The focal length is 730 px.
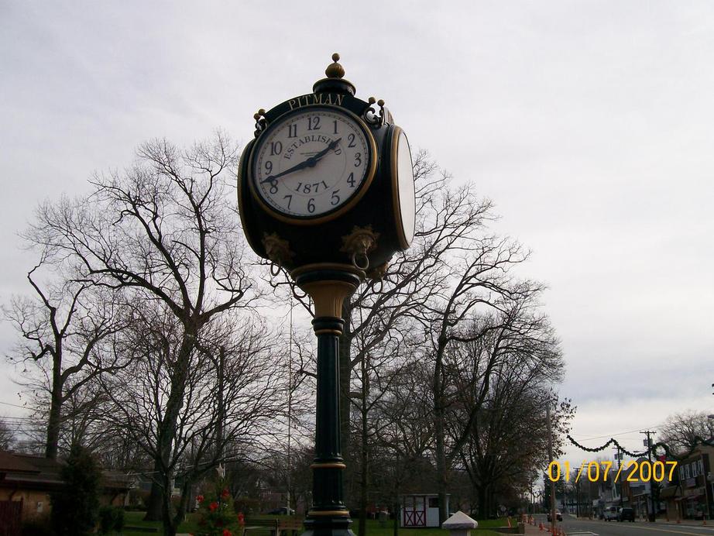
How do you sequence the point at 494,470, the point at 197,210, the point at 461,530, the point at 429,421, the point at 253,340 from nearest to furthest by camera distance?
the point at 461,530 < the point at 253,340 < the point at 429,421 < the point at 197,210 < the point at 494,470

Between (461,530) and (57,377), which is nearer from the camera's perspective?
(461,530)

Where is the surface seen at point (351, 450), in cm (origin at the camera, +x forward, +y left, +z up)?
(1922, 15, -479)

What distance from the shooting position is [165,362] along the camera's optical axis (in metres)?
15.3

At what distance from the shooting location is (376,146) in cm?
632

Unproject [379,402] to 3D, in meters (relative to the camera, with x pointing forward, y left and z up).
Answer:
(19.14, -0.58, -3.52)

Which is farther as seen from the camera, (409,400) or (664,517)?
(664,517)

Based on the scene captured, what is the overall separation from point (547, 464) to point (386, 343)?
19919mm

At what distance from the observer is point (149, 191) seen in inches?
1079

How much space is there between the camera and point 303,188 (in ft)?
20.9

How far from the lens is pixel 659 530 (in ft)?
100

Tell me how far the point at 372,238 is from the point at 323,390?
53.0 inches

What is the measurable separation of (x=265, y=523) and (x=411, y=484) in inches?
245

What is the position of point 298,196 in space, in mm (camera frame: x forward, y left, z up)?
(6371, 509, 624)

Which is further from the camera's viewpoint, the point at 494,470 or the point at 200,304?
the point at 494,470

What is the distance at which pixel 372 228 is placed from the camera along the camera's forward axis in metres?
6.27

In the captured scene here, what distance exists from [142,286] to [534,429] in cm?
2014

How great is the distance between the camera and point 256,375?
16.6 metres

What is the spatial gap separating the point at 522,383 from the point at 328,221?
34.1 metres

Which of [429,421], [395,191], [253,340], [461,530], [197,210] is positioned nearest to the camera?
[395,191]

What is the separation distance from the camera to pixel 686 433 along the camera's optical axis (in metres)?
64.6

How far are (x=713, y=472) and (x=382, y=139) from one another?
59.7 m

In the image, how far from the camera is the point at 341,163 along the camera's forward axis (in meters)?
6.38
